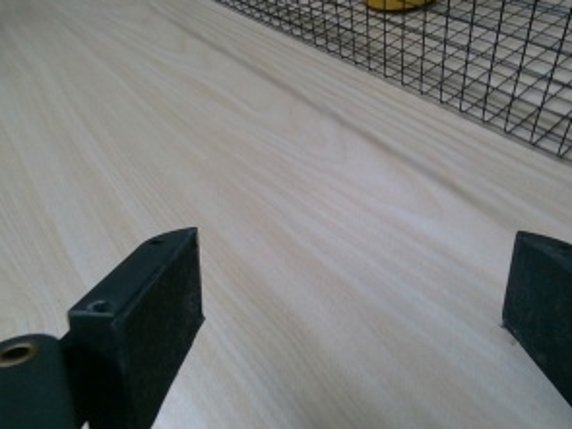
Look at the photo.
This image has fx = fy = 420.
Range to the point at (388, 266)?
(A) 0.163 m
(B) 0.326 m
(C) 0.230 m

A

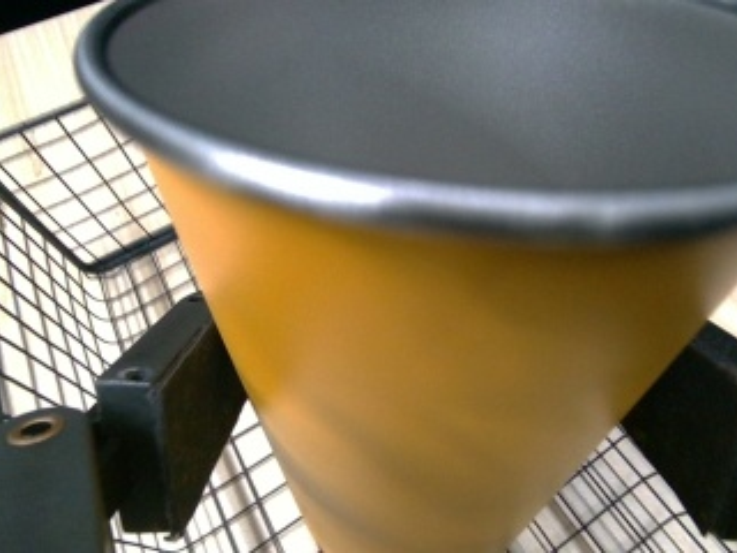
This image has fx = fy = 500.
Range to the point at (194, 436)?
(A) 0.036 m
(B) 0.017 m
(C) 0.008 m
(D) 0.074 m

D

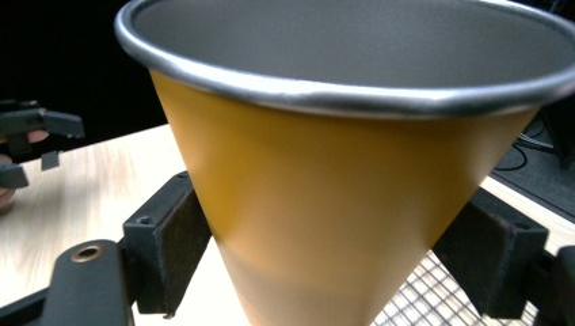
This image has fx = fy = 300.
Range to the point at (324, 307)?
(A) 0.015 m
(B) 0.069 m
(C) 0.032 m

B

